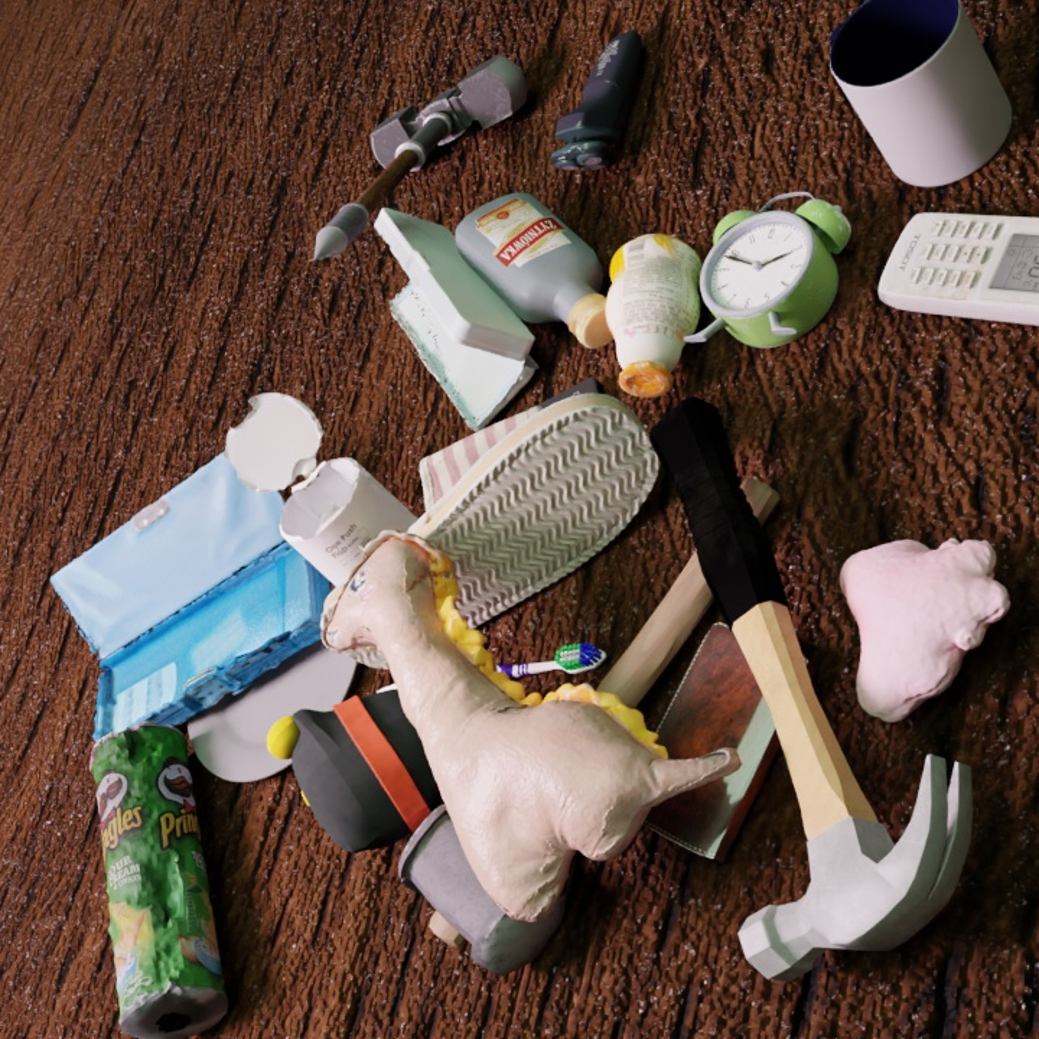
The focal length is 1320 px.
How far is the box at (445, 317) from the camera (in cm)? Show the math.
Edges: (375, 220), (515, 395)
True span across the line of sight ~ 17.5 cm
Span in the image = sqrt((515 - 375)**2 + (395 - 220)**2) = 224 px
Depth = focal length * true span / span in the image = 1320 * 17.5 / 224 = 103.1 cm
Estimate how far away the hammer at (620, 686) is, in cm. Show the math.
Edges: (771, 485), (438, 940)
True span across the line of sight ~ 33.4 cm
Span in the image = sqrt((771 - 438)**2 + (940 - 485)**2) = 564 px
Depth = focal length * true span / span in the image = 1320 * 33.4 / 564 = 78.2 cm
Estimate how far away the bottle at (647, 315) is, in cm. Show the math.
Edges: (654, 234), (651, 398)
True span across the line of sight ~ 11.0 cm
Span in the image = sqrt((654 - 651)**2 + (398 - 234)**2) = 164 px
Depth = focal length * true span / span in the image = 1320 * 11.0 / 164 = 88.5 cm
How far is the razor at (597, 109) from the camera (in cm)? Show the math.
Edges: (623, 32), (577, 170)
True span across the line of sight ~ 11.4 cm
Span in the image = sqrt((623 - 577)**2 + (170 - 32)**2) = 145 px
Depth = focal length * true span / span in the image = 1320 * 11.4 / 145 = 103.8 cm
